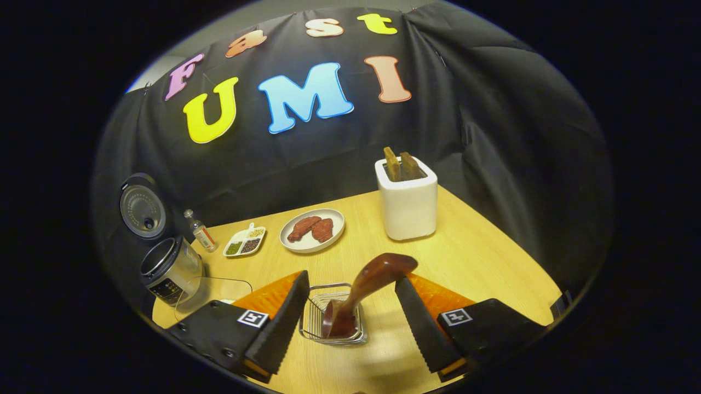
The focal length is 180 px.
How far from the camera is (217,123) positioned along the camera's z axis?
51.6cm

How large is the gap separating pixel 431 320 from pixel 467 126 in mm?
872

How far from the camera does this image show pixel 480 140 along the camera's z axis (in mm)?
591

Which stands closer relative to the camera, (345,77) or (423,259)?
(423,259)

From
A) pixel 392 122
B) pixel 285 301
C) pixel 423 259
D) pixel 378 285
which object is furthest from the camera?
pixel 392 122

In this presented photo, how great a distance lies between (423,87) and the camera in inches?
23.37

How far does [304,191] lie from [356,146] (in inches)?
11.65

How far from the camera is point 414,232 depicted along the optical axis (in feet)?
1.19

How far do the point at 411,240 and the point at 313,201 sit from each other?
47.7 centimetres

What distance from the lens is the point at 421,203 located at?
1.052 ft

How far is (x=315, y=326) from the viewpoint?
0.704 feet

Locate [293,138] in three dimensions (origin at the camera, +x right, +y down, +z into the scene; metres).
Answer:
(-0.228, -0.272, 0.624)

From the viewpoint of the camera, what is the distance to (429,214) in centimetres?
33.6

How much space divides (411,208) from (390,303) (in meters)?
0.20

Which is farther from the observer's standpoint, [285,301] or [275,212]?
[275,212]

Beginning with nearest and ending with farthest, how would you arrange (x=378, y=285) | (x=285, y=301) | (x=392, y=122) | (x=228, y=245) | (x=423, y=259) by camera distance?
(x=285, y=301) → (x=378, y=285) → (x=423, y=259) → (x=228, y=245) → (x=392, y=122)

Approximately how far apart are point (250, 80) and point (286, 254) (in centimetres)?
78.4

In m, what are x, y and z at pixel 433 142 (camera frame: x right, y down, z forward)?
(0.368, -0.297, 0.705)

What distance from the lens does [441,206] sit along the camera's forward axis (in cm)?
45.5

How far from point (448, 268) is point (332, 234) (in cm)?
29.9

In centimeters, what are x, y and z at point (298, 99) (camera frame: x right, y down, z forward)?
(-21.0, -44.3, 56.6)

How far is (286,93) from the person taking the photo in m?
0.55

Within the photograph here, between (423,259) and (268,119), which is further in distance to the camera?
(268,119)
